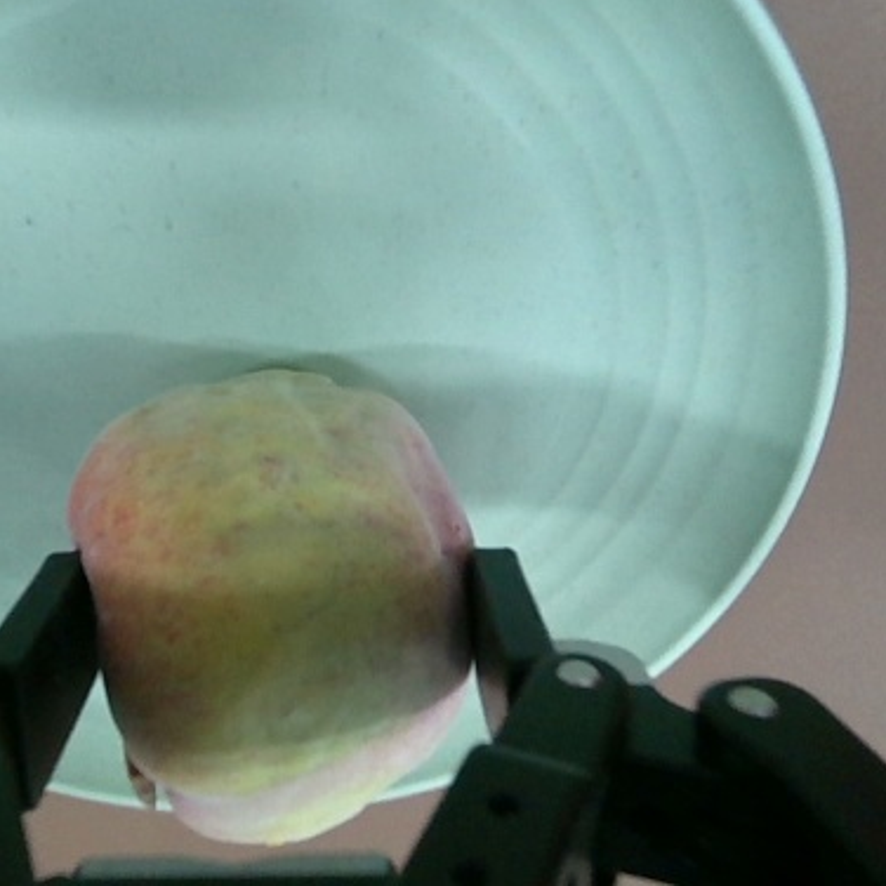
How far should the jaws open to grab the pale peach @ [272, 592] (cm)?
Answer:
5.6 cm.
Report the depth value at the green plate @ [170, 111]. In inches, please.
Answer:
6.2 in.
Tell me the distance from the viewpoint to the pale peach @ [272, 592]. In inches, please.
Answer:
5.0 in.
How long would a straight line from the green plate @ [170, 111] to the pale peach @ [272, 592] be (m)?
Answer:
0.082 m.
